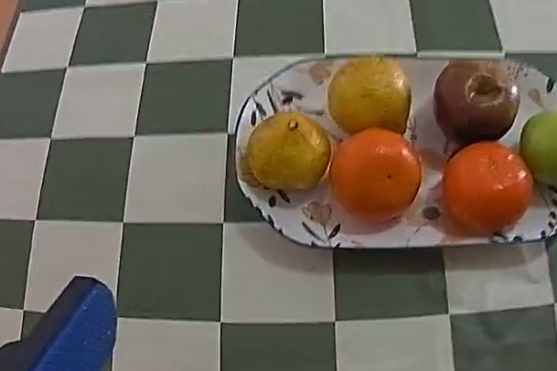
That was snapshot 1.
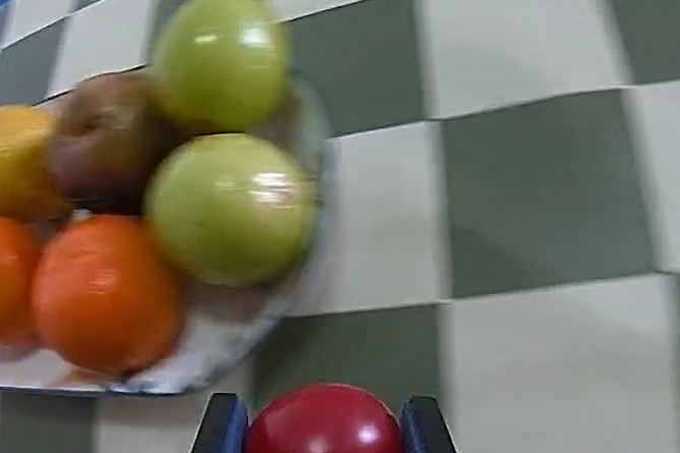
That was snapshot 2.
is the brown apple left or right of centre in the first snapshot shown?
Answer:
Right
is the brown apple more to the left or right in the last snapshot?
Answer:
Left
